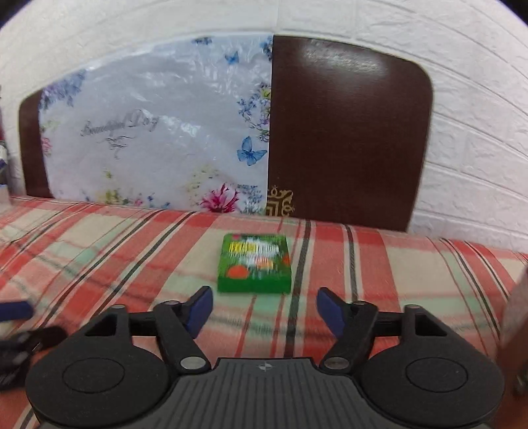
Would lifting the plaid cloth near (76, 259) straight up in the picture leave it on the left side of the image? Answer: Yes.
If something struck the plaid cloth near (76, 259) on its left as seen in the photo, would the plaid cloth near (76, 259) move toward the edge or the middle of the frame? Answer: The middle.
